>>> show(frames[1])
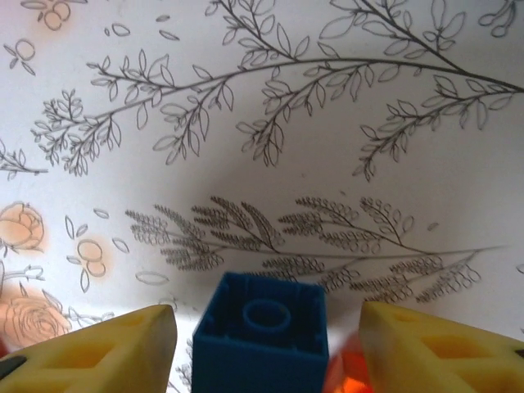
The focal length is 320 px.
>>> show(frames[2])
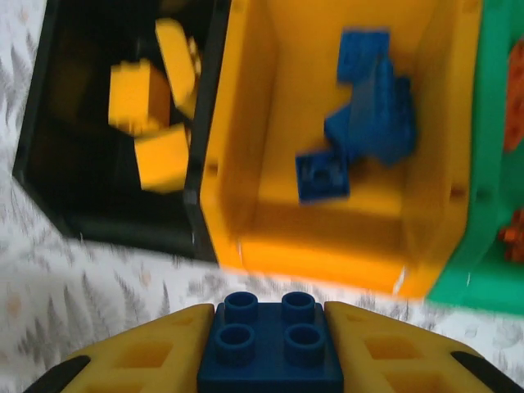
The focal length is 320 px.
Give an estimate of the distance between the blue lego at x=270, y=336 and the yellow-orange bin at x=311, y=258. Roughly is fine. 10 cm.
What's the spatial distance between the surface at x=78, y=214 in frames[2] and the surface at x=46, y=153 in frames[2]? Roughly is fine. 4 cm.
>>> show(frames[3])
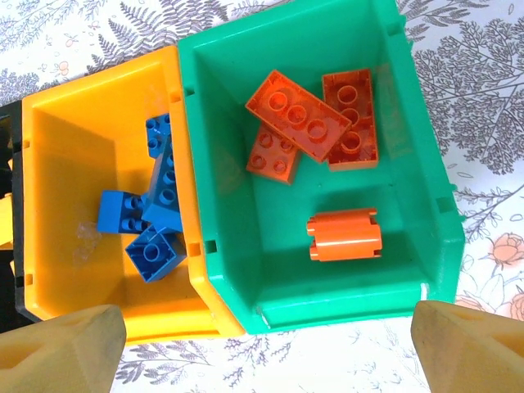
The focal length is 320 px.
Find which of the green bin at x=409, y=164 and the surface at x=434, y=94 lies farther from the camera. The surface at x=434, y=94.
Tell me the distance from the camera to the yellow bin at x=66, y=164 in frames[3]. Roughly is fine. 23 cm.
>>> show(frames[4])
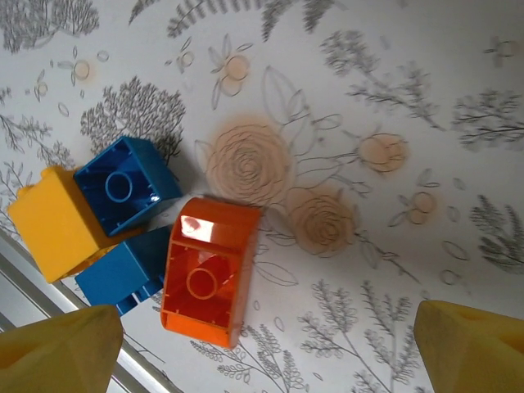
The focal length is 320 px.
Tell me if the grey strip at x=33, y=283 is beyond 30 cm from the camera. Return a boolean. False
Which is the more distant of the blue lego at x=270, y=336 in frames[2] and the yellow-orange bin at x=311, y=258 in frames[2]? The yellow-orange bin.
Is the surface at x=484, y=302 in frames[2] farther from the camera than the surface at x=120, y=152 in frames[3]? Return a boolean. False
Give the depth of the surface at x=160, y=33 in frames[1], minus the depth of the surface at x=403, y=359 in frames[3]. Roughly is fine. -12 cm.
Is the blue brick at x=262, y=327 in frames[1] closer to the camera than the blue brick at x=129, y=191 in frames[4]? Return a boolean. True
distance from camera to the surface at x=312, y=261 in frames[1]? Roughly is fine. 10 cm.
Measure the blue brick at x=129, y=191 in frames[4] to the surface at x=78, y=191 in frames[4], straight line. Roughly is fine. 2 cm.
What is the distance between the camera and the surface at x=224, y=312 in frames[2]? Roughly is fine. 9 cm.
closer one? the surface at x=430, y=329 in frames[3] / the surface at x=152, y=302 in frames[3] The surface at x=430, y=329 in frames[3].
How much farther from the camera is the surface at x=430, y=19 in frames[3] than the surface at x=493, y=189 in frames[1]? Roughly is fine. 14 cm.
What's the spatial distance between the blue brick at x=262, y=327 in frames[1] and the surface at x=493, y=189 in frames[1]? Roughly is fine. 7 cm.
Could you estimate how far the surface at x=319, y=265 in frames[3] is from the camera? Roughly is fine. 22 cm.
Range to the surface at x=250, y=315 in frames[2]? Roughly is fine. 8 cm.
